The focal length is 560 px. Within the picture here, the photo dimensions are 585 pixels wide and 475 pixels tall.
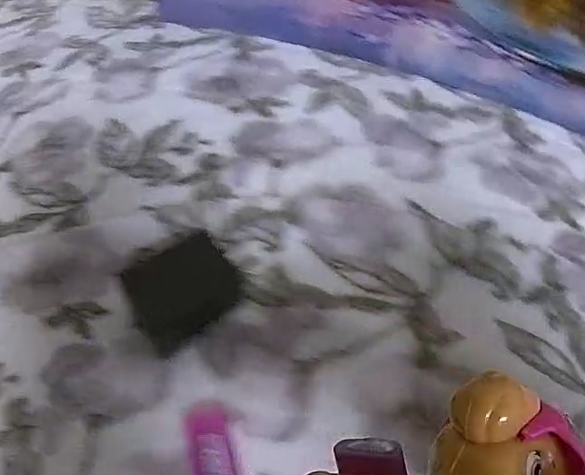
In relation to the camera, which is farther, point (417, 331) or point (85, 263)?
point (85, 263)

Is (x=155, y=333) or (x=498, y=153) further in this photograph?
(x=498, y=153)

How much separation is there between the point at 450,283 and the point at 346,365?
7.5 cm

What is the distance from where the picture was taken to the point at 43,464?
0.23 meters

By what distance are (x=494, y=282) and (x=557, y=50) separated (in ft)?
0.60

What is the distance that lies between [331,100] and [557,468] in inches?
12.36

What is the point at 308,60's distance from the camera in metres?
0.41

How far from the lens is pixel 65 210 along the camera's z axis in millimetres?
320

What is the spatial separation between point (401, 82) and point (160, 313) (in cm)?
25.1

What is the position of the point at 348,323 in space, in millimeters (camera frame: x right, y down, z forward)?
(27, 42, 269)

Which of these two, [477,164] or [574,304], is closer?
[574,304]

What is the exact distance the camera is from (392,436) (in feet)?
0.78

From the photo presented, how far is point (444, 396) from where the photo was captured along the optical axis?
24.7 centimetres

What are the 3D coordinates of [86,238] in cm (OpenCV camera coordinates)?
(-11.3, -0.4, 29.2)

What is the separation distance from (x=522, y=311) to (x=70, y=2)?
484 millimetres

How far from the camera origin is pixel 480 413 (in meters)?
0.10

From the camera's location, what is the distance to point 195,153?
1.139ft

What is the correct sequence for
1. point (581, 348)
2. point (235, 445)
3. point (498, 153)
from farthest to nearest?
point (498, 153) → point (581, 348) → point (235, 445)

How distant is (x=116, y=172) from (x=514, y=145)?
0.26 m

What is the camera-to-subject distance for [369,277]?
290 millimetres

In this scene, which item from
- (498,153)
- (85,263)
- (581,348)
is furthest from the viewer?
(498,153)

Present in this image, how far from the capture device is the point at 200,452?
0.22 meters

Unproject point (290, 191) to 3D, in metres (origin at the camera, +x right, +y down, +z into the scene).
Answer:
(-0.002, -0.027, 0.324)
